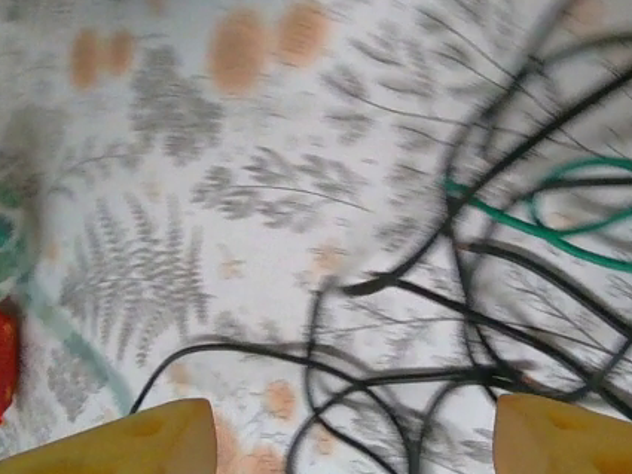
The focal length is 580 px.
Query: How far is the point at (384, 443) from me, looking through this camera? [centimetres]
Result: 22.6 cm
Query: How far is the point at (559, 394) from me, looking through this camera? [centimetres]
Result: 18.1 cm
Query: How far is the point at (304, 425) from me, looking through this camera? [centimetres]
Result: 25.4 cm
